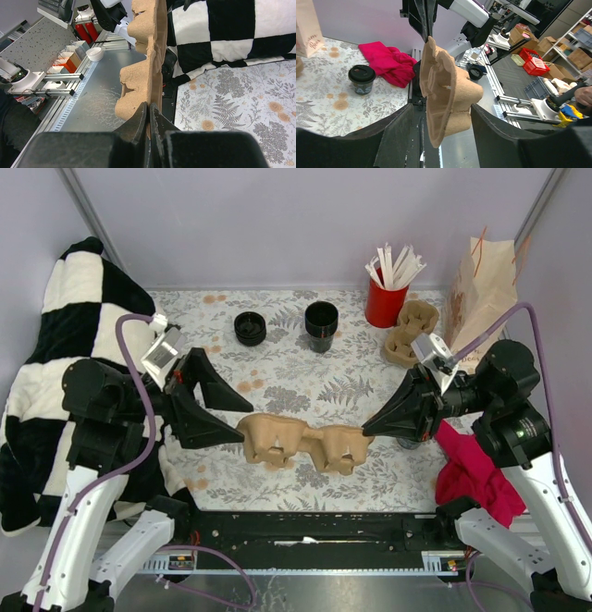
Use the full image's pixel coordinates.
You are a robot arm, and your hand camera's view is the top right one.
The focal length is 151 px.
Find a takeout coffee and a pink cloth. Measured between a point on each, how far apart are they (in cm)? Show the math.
Takeout coffee: pixel (362, 78), depth ≈ 51.8 cm
Pink cloth: pixel (388, 64), depth ≈ 69.0 cm
Gap in the image plane ≈ 7.6 cm
Depth gap = 69.0 - 51.8 = 17.2 cm
Distance = √(gap in the image plane² + depth gap²) = √(7.6² + 17.2²) = 18.8 cm
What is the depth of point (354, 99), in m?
0.57
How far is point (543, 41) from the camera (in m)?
3.96
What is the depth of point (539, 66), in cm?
324.2
